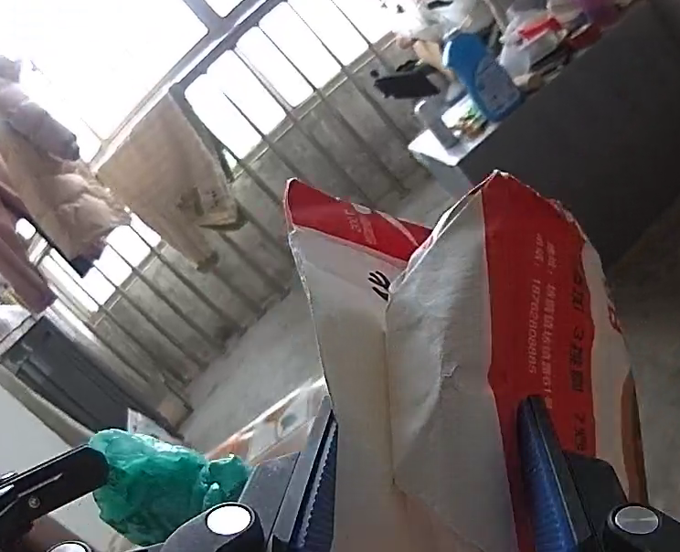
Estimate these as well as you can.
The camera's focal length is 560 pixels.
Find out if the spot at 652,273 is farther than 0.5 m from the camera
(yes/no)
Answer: Yes
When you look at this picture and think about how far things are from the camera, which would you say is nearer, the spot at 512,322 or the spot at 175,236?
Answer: The spot at 512,322
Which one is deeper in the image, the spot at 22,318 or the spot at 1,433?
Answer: The spot at 22,318
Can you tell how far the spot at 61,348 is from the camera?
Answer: About 1.87 m
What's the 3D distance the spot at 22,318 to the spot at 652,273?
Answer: About 2.38 m
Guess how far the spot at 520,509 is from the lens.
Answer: About 0.10 m
